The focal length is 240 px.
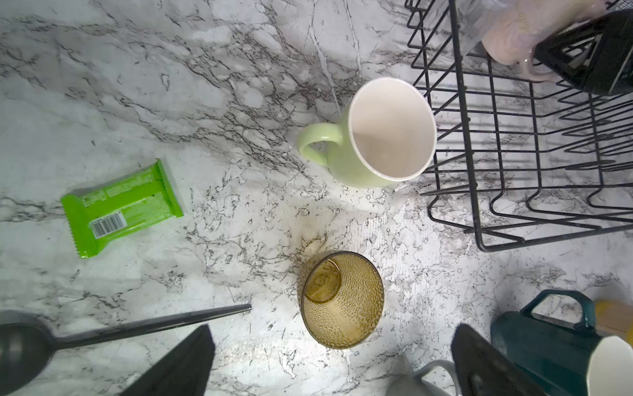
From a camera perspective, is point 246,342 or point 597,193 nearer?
point 246,342

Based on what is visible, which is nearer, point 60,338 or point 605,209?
point 60,338

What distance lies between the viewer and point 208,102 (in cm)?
26.3

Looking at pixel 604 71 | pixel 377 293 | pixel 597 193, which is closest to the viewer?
pixel 377 293

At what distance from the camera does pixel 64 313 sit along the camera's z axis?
0.220 metres

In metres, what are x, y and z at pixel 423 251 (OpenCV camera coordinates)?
(0.142, 0.065, 0.310)

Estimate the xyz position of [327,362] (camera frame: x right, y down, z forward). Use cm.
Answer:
(1.3, 17.2, 26.9)

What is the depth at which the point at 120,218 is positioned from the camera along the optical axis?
22.4 cm

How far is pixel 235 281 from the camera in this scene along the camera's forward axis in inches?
10.00

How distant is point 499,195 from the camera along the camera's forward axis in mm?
344

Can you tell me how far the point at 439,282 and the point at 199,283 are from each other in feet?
0.942

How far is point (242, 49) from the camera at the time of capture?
277 mm

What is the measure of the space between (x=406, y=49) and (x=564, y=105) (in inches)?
12.67

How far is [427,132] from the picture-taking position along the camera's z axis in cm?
21.2

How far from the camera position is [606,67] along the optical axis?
0.757 ft

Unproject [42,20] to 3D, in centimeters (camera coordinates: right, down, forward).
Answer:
(-24.5, -14.8, 23.6)

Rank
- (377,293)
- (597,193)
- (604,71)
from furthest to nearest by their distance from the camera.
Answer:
(597,193) > (604,71) > (377,293)

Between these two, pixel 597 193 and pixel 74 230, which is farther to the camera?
pixel 597 193

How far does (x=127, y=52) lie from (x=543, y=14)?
44.9 cm

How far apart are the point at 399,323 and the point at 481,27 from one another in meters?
0.336

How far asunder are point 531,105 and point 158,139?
1.754 ft

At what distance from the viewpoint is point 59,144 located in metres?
0.230

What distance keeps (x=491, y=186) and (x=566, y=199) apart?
16.7 centimetres
